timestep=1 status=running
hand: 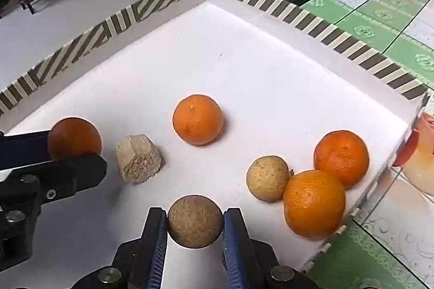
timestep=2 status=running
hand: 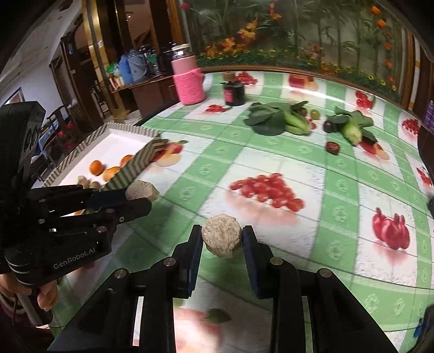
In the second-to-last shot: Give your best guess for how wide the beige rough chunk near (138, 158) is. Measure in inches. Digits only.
1.0
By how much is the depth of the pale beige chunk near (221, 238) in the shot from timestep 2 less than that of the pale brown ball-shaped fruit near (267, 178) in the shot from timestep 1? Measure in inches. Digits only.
1.7
